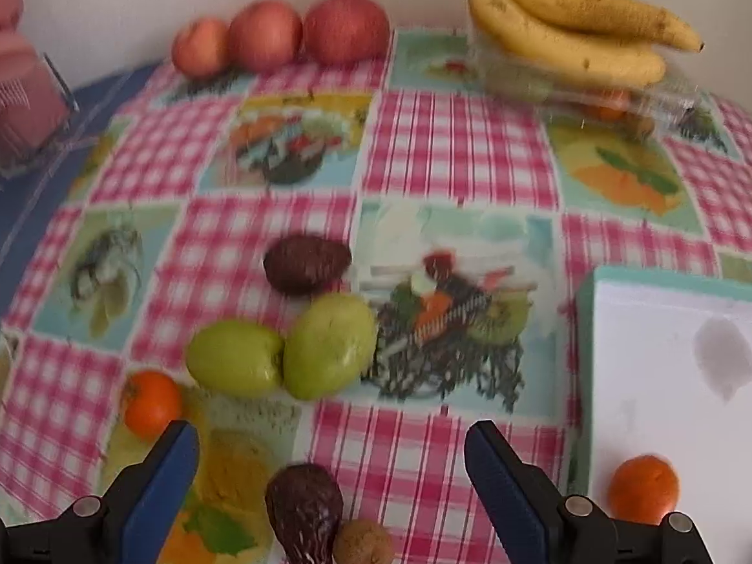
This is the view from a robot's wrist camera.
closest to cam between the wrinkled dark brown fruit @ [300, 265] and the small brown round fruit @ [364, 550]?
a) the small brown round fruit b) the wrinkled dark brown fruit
a
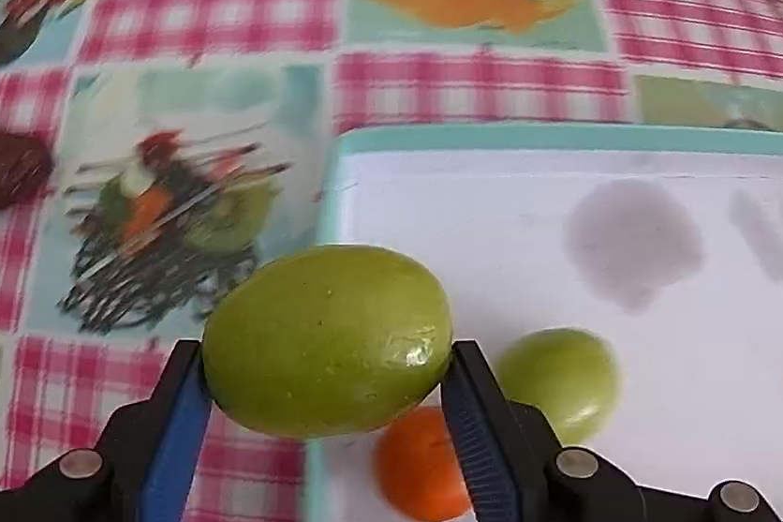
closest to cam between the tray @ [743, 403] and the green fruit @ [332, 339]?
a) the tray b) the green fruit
b
